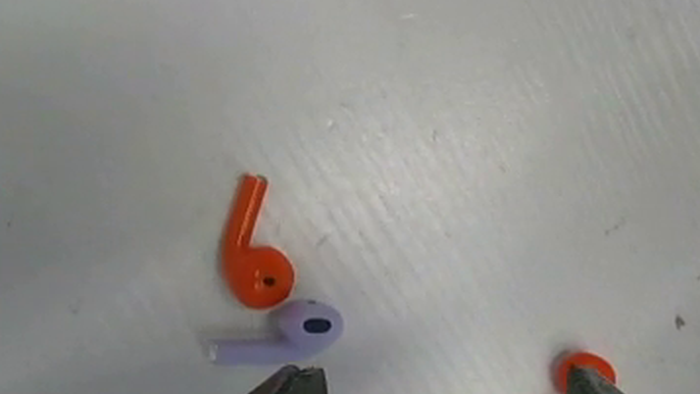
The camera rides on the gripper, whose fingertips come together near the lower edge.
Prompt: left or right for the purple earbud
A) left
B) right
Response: A

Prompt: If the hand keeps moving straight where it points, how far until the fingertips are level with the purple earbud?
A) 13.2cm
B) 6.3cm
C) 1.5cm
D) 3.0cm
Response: D

